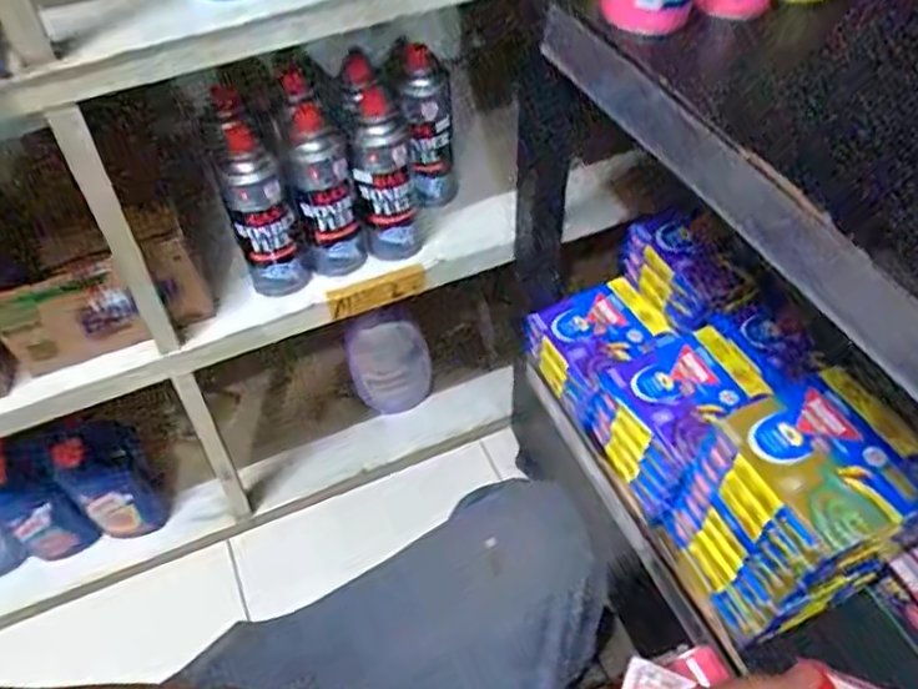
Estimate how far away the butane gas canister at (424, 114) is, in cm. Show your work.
Endpoints: (420, 43), (434, 206)
Physical size ≈ 18.4 cm
Size in pixels = √((434 − 420)² + (206 − 43)²) = 164 px
Focal length ≈ 740 px
Depth = focal length × physical size ÷ size in pixels = 740 × 18.4 ÷ 164 = 83.0 cm
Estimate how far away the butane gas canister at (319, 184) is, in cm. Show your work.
Endpoints: (296, 67), (339, 276)
Physical size ≈ 21.8 cm
Size in pixels = √((339 − 296)² + (276 − 67)²) = 213 px
Depth = focal length × physical size ÷ size in pixels = 740 × 21.8 ÷ 213 = 75.7 cm
